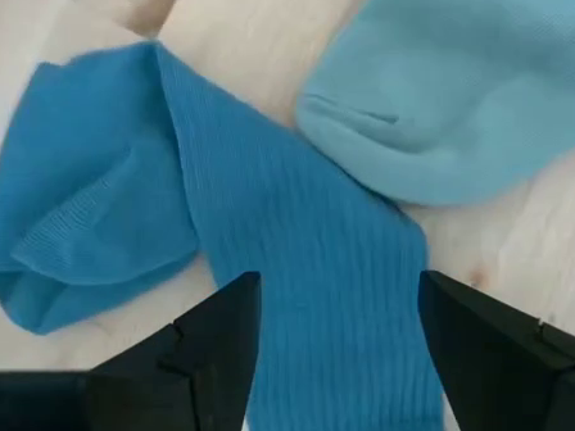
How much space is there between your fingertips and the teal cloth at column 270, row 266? approx. 4.7cm
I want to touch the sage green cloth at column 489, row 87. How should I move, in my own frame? 5.9cm right / 4.7cm up / 6.2cm forward
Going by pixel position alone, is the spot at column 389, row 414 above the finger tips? no
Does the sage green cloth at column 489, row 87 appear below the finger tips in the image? no
